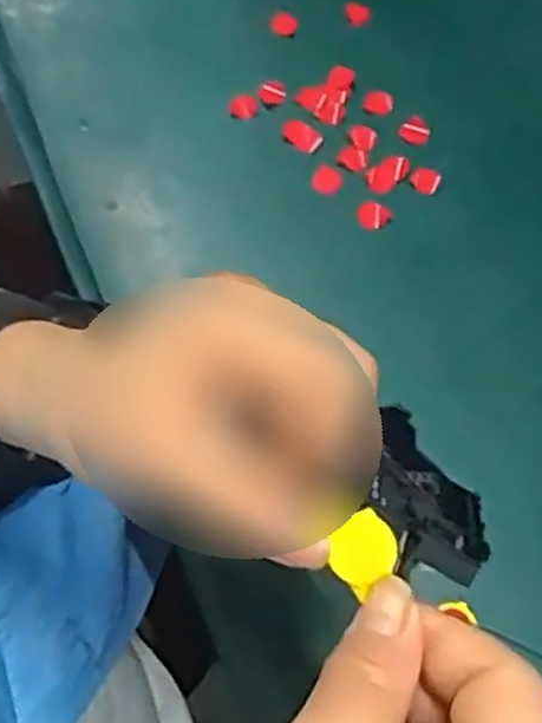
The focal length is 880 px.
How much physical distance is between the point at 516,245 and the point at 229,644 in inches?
14.43

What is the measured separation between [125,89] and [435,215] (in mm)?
195

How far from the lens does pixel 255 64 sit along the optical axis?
51.3 cm

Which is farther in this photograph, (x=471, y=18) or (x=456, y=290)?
(x=471, y=18)

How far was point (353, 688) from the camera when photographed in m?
0.234

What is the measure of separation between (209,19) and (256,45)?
0.038m

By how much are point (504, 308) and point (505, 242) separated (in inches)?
1.48

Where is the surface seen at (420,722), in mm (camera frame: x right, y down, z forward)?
(40, 96, 253)

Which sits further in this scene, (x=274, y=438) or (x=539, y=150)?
(x=539, y=150)

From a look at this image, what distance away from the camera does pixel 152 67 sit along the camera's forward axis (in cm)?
51.4

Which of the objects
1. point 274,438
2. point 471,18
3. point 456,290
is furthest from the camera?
point 471,18

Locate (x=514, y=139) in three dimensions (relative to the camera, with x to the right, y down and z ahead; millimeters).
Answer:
(136, -124, 493)

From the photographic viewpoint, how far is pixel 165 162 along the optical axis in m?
0.492

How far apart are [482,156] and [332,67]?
0.336 feet

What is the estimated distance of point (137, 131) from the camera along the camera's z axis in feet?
1.633

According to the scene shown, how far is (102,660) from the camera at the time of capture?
45.6cm

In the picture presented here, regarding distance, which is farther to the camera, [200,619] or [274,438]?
[200,619]

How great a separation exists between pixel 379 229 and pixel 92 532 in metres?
0.233

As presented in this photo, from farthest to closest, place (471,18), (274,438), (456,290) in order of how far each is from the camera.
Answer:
1. (471,18)
2. (456,290)
3. (274,438)

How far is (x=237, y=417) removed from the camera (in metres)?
0.265

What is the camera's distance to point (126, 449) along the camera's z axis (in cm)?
27.2

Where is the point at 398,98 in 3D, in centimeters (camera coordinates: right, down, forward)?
(7.4, -15.2, 50.4)

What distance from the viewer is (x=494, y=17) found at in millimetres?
520
